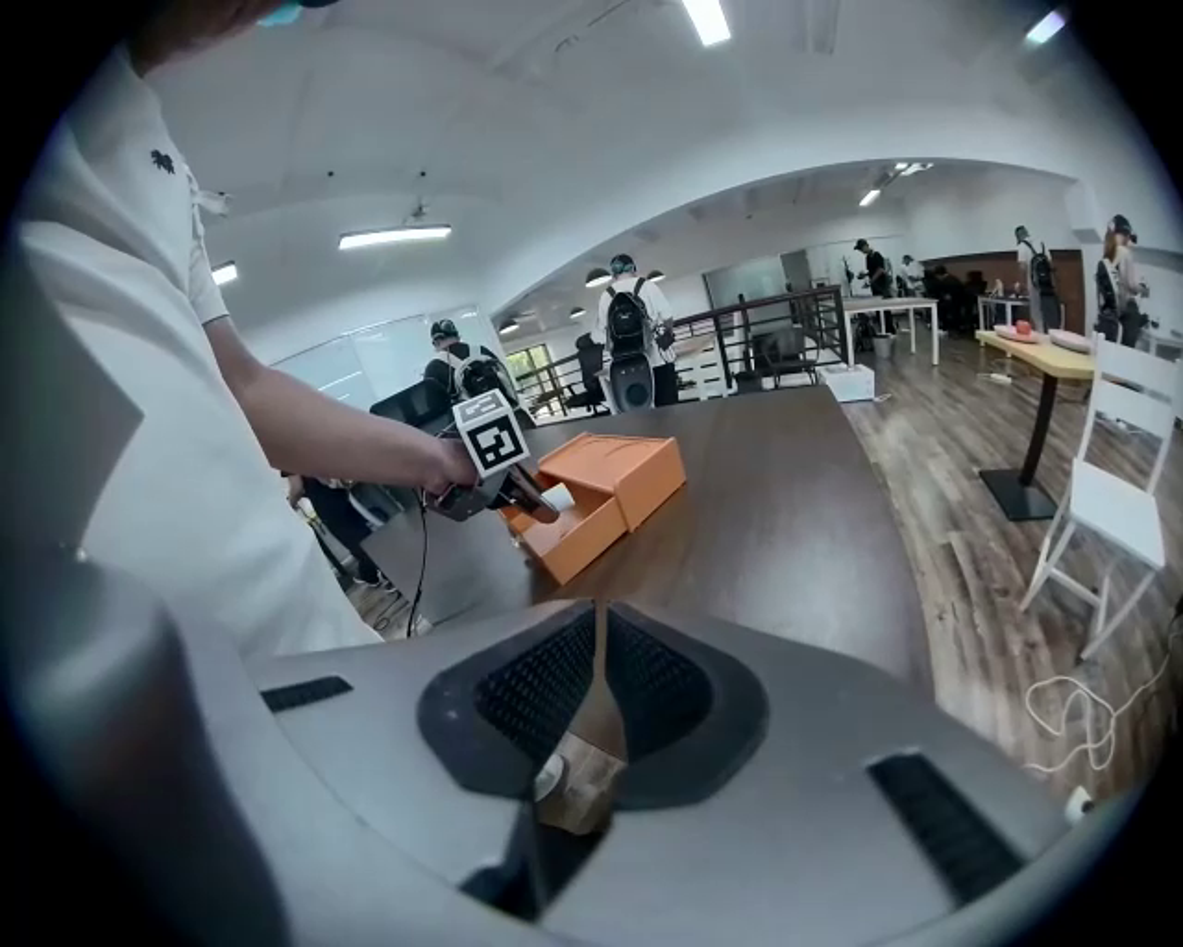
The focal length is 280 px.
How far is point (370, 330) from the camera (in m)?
2.996
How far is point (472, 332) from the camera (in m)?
4.291
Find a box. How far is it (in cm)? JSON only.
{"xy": [618, 478], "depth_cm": 37.5}
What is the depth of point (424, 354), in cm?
367.5
